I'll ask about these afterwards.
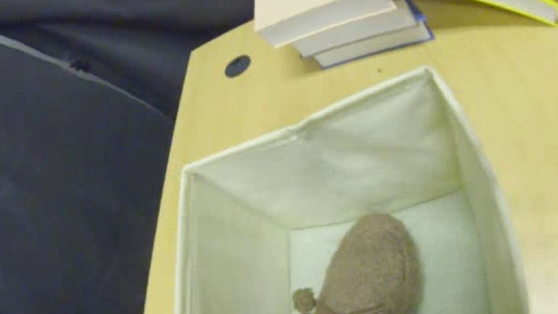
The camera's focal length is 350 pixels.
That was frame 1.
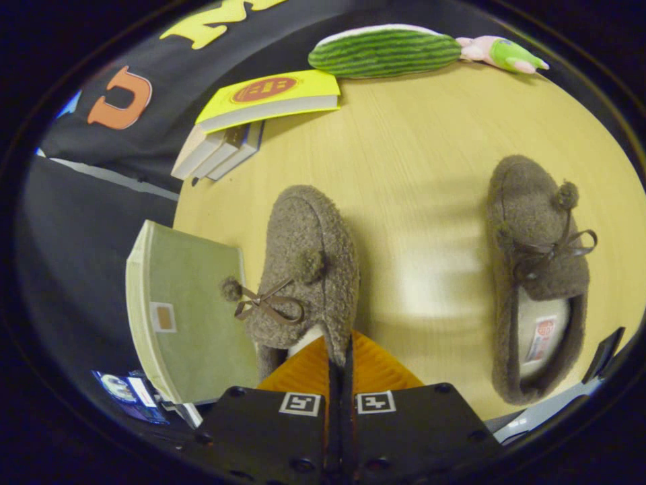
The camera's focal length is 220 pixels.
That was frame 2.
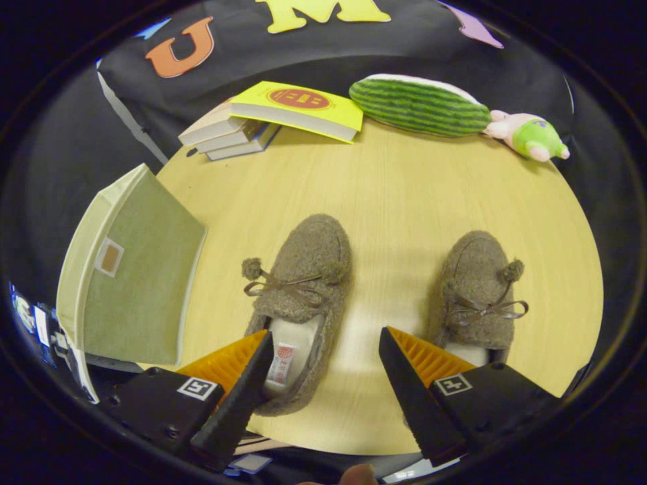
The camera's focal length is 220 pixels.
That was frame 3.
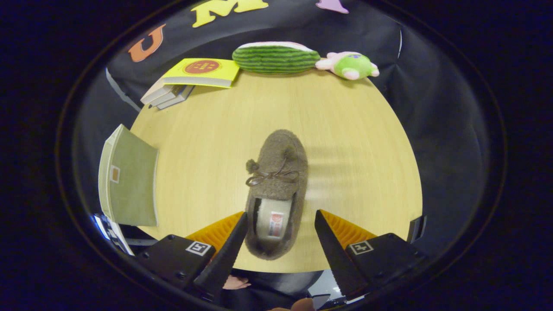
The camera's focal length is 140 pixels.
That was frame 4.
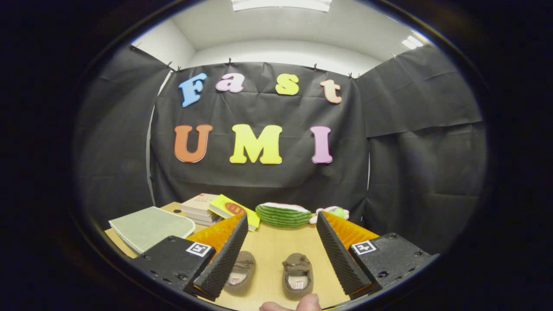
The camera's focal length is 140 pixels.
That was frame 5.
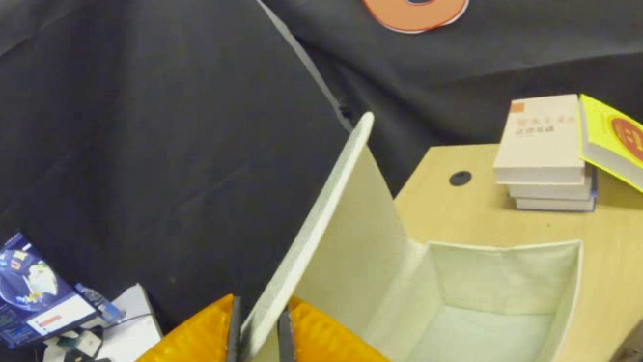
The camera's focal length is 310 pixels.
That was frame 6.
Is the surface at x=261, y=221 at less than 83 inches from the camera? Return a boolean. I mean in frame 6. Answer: True
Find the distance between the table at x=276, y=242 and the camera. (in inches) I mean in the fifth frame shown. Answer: 19.7 inches from the camera.
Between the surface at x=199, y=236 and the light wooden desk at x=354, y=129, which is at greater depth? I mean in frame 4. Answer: the light wooden desk at x=354, y=129
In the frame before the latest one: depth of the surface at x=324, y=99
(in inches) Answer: Depth: 36.5 inches.
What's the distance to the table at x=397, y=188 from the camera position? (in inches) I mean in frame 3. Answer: 11.9 inches from the camera.
